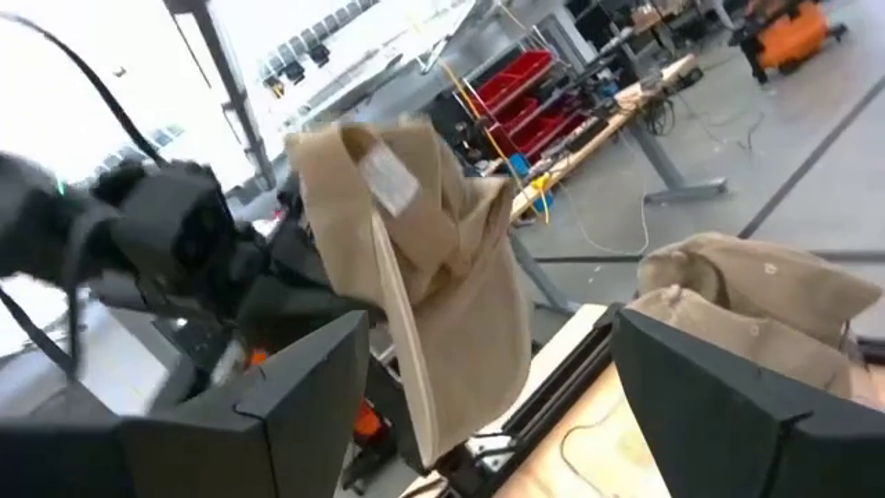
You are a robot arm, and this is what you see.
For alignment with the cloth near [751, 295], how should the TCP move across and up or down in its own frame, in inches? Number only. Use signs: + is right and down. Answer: (9.4, 4.1)
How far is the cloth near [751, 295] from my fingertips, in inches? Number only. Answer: 13.6
